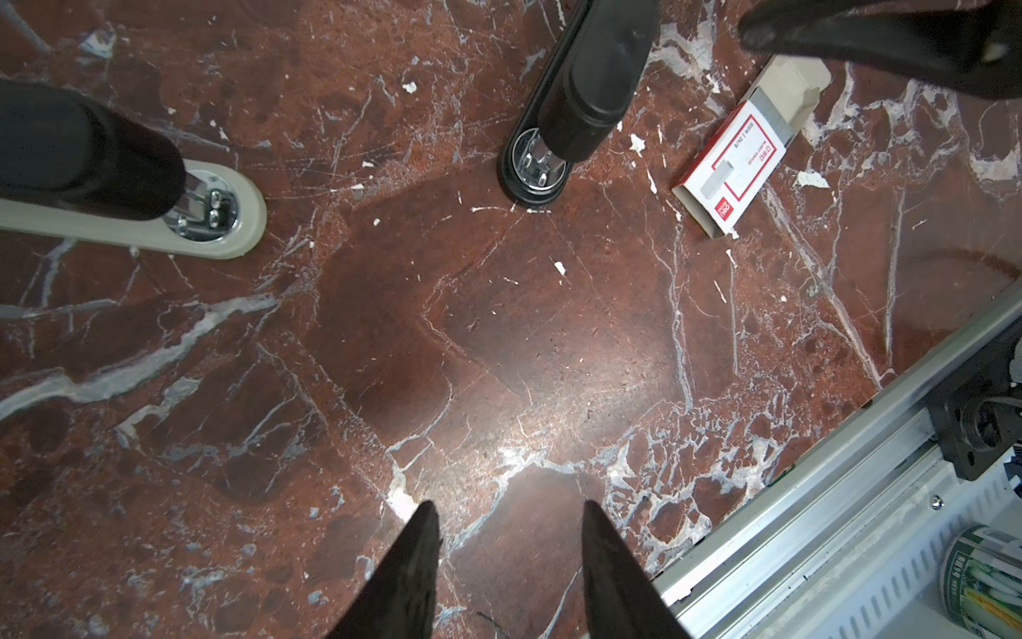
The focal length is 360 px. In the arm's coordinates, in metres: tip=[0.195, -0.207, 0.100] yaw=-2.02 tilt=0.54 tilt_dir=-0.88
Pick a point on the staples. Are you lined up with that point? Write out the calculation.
Staples: pixel (735, 161)
Going straight down, the gripper lands at: (461, 427)
Gap right in the image ~ 0.159 m
Gap up in the image ~ 0.139 m
Image right, in the arm's axes = (cos(yaw), sin(yaw)) = (cos(-2.02), sin(-2.02)) = (-0.434, -0.901)
Image up, in the arm's axes = (-sin(yaw), cos(yaw)) = (0.901, -0.434)
Move = gap right * image right + gap up * image up = 0.159 * (-0.434, -0.901) + 0.139 * (0.901, -0.434) = (0.056, -0.204) m
Target = tip + move = (0.195, -0.207) + (0.056, -0.204) = (0.251, -0.411) m
Length of the move = sqrt(0.056**2 + (-0.204)**2) = 0.212 m
Lined up (within 0.02 m)? 0.212 >= 0.02, so no
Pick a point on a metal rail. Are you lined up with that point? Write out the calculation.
Metal rail: pixel (829, 470)
Going straight down, the gripper lands at: (461, 427)
Gap right in the image ~ 0.251 m
Gap up in the image ~ -0.044 m
Image right, in the arm's axes = (cos(yaw), sin(yaw)) = (cos(-2.02), sin(-2.02)) = (-0.434, -0.901)
Image up, in the arm's axes = (-sin(yaw), cos(yaw)) = (0.901, -0.434)
Move = gap right * image right + gap up * image up = 0.251 * (-0.434, -0.901) + (-0.044) * (0.901, -0.434) = (-0.149, -0.207) m
Target = tip + move = (0.195, -0.207) + (-0.149, -0.207) = (0.046, -0.414) m
Length of the move = sqrt((-0.149)**2 + (-0.207)**2) = 0.255 m
Lined up (within 0.02 m)? 0.255 >= 0.02, so no
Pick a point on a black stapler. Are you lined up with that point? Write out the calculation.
Black stapler: pixel (580, 94)
Going straight down, the gripper lands at: (461, 427)
Gap right in the image ~ 0.033 m
Gap up in the image ~ 0.123 m
Image right, in the arm's axes = (cos(yaw), sin(yaw)) = (cos(-2.02), sin(-2.02)) = (-0.434, -0.901)
Image up, in the arm's axes = (-sin(yaw), cos(yaw)) = (0.901, -0.434)
Move = gap right * image right + gap up * image up = 0.033 * (-0.434, -0.901) + 0.123 * (0.901, -0.434) = (0.097, -0.083) m
Target = tip + move = (0.195, -0.207) + (0.097, -0.083) = (0.292, -0.290) m
Length of the move = sqrt(0.097**2 + (-0.083)**2) = 0.128 m
Lined up (within 0.02 m)? 0.128 >= 0.02, so no
